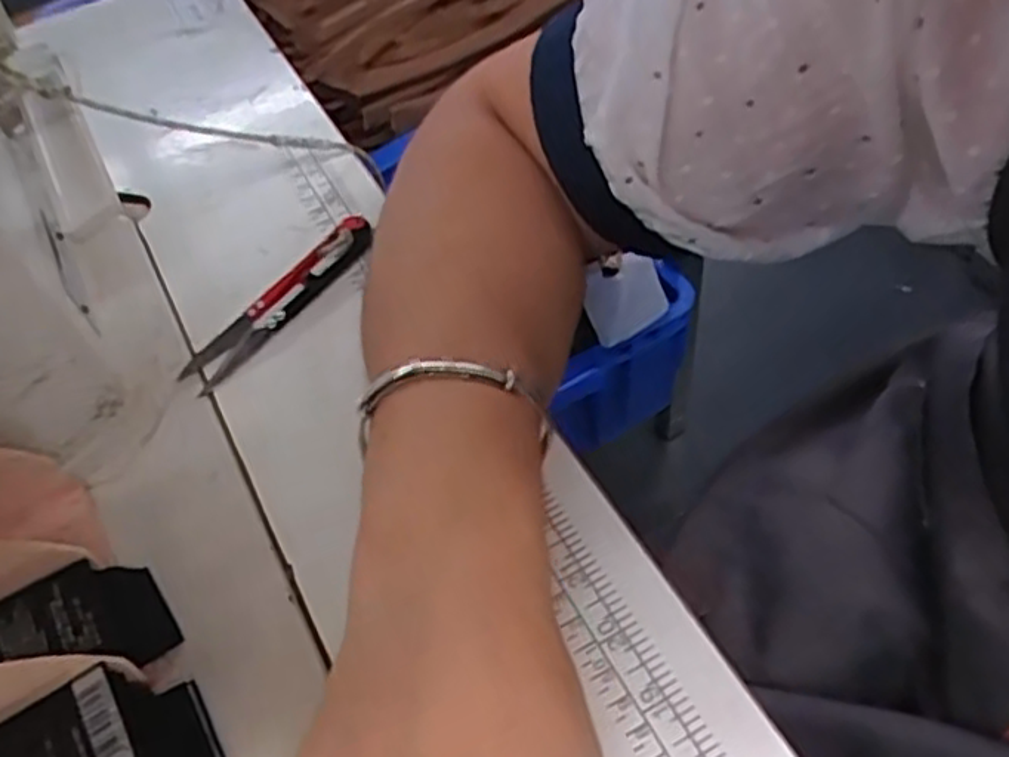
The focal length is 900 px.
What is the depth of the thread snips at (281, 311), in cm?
39.7
